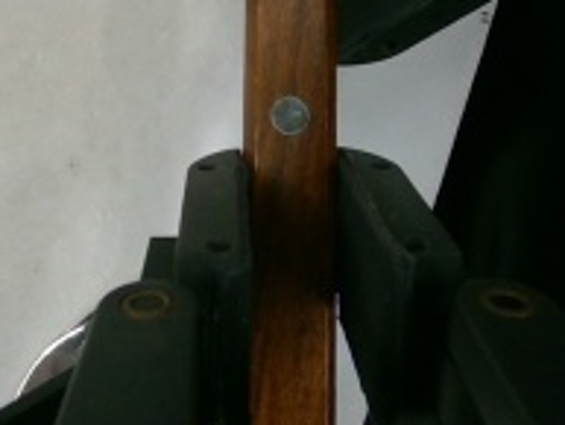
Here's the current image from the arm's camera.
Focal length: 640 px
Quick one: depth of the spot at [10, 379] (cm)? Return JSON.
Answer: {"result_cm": 15}
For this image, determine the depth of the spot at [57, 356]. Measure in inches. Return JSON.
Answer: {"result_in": 6}
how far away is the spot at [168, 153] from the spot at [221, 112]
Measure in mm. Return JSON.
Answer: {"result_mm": 16}
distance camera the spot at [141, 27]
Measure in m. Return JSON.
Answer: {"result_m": 0.14}
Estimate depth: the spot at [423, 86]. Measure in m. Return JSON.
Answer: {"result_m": 0.16}
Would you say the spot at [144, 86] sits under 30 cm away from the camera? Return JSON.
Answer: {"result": true}
